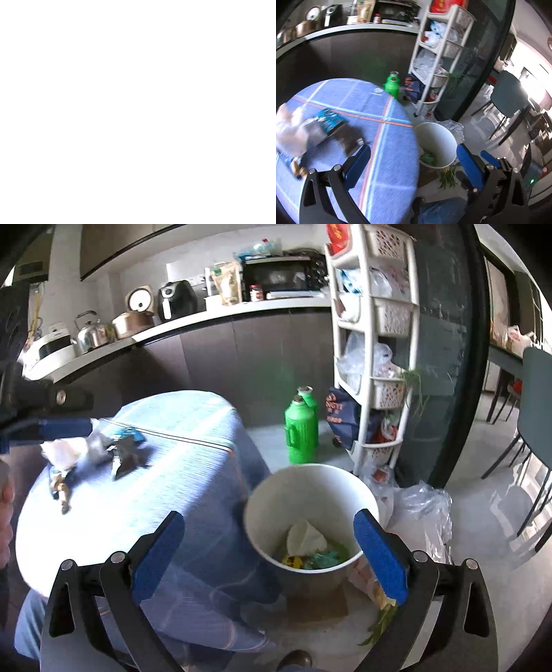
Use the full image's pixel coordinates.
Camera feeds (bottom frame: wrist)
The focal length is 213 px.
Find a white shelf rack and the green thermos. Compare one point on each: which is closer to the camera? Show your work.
White shelf rack: pixel (372, 338), depth ≈ 54.4 cm
Green thermos: pixel (301, 431), depth ≈ 91.8 cm
Compare the depths: 54.4 < 91.8
Answer: white shelf rack
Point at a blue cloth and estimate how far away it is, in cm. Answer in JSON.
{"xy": [155, 493], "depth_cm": 21.6}
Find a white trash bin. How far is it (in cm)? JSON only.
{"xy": [310, 499], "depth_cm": 39.7}
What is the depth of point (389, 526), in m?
0.578
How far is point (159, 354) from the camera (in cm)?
100.1
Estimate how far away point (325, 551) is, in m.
0.427
